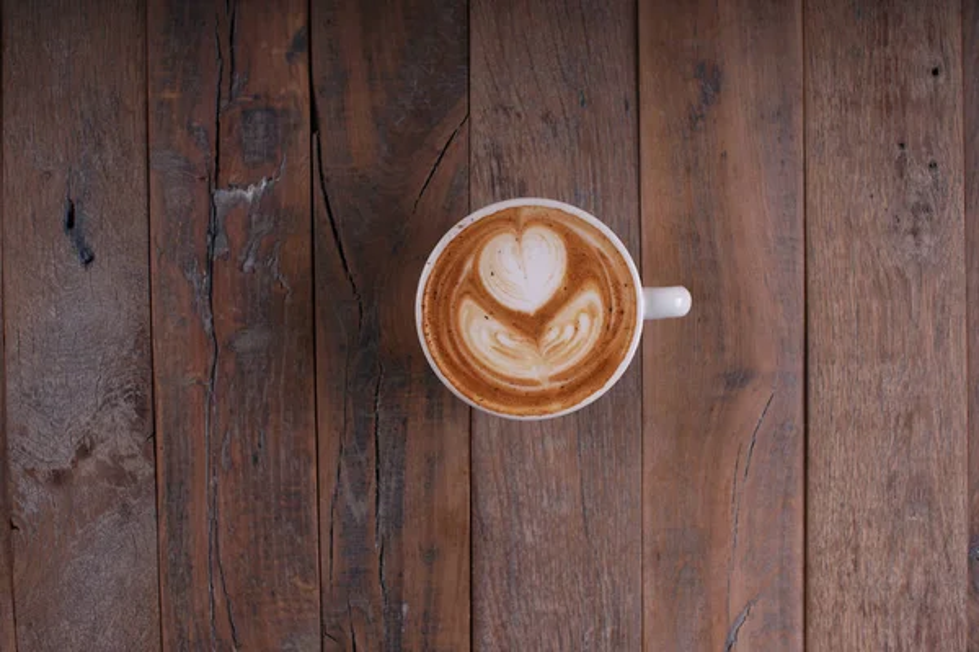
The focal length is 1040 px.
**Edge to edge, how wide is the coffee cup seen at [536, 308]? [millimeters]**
97 millimeters

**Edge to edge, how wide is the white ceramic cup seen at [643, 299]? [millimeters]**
94 millimeters

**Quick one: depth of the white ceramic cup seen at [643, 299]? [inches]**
18.1 inches

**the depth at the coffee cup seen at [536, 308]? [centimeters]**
45.6 centimeters

